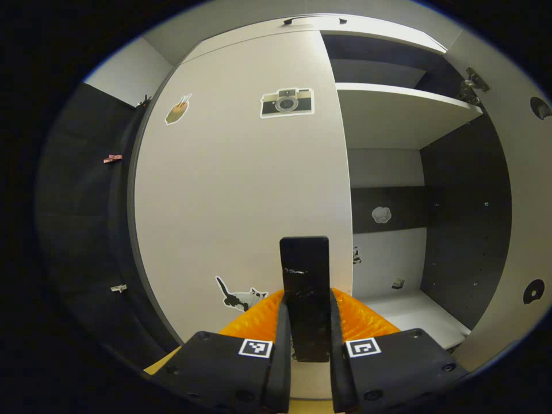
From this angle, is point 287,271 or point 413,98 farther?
point 413,98

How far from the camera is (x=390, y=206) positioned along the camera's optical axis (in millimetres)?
391

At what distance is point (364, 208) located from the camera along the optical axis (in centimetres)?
40.8

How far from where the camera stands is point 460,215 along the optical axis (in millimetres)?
217

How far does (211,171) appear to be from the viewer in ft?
0.54

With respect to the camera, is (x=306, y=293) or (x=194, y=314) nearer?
(x=306, y=293)

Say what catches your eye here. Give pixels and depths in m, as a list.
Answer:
- flat black bar handle (305, 287): 0.108 m

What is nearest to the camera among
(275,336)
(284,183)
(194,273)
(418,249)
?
(275,336)

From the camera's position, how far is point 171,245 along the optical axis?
7.02 inches

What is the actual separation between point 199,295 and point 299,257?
0.470ft

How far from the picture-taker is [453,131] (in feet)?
0.64

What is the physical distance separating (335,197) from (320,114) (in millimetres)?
86

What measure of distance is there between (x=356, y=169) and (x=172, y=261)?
42.7 centimetres

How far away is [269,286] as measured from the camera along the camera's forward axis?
0.15 meters

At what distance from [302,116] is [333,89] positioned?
49mm

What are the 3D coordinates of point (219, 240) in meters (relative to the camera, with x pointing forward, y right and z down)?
(0.162, -0.052, 0.034)

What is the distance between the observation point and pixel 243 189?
0.16 metres

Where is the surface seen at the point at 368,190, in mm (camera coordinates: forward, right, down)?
(404, 224, -49)
